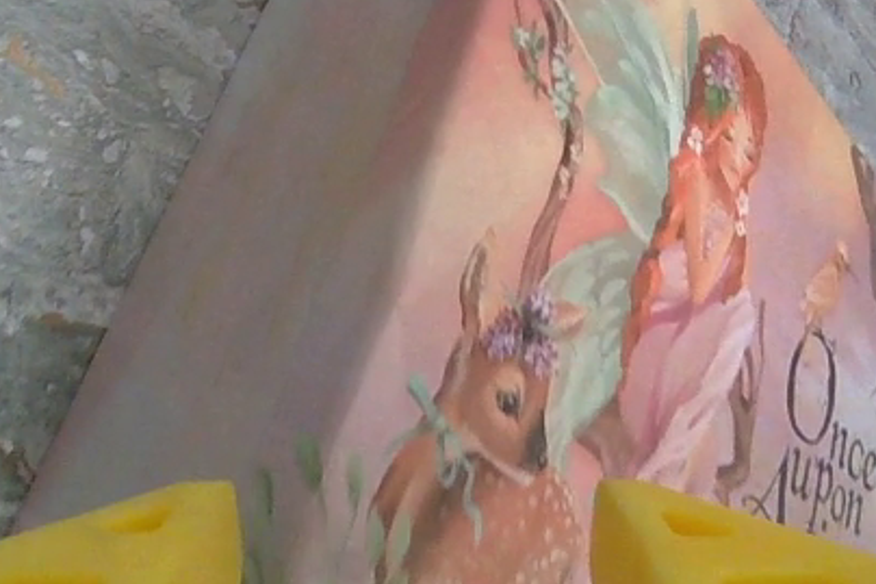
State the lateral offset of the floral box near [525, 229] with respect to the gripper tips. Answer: 1.9 centimetres right.
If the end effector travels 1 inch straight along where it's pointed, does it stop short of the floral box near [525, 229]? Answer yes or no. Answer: Yes.
